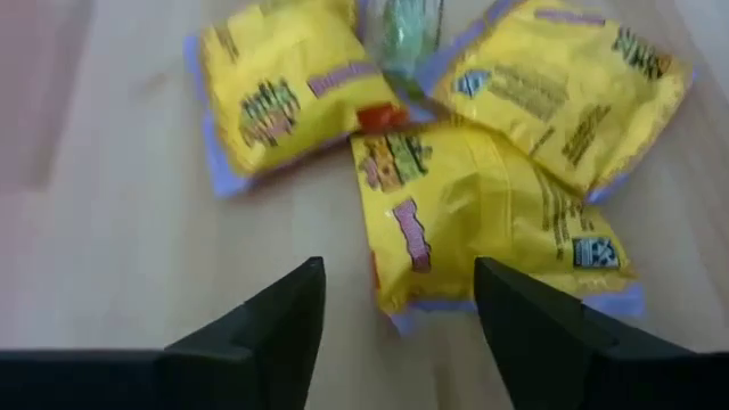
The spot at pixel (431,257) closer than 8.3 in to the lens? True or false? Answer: true
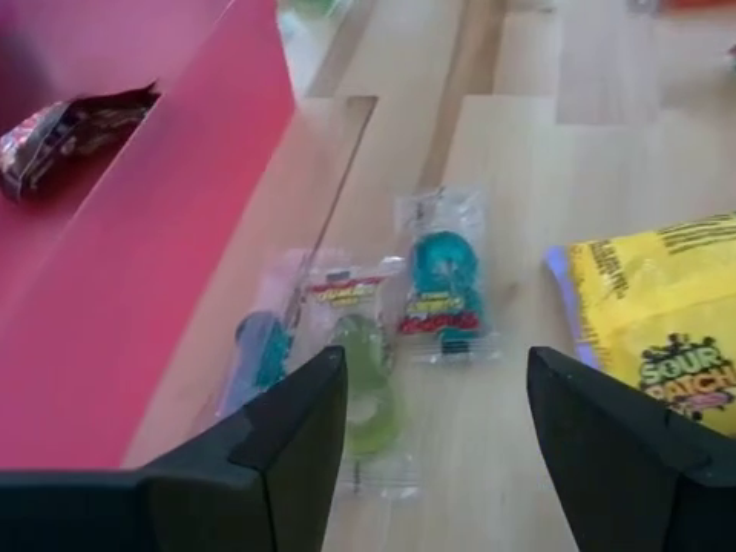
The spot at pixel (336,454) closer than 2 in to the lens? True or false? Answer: false
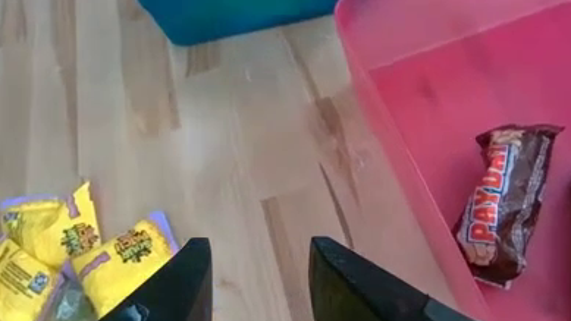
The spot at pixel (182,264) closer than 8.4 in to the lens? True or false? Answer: true
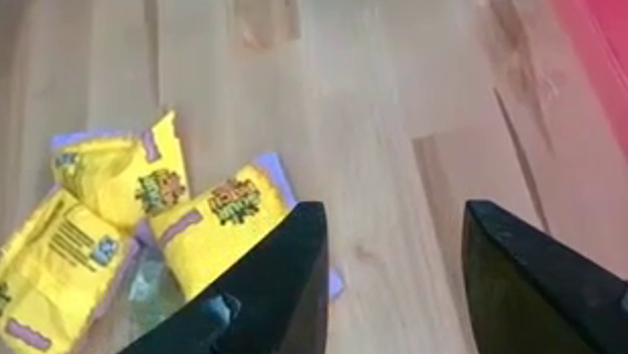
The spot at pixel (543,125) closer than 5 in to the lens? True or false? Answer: false
